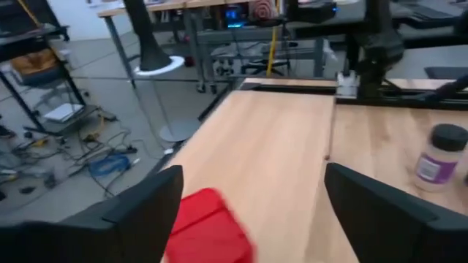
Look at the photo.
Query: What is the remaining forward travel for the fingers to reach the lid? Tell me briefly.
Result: Close to 23.0 centimeters.
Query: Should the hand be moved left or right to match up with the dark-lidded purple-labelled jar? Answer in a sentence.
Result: I'd say right.
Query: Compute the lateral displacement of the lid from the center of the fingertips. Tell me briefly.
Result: Should be 30.5 centimeters right.
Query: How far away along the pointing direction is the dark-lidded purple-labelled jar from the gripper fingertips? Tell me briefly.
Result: Estimated 23.1 centimeters.
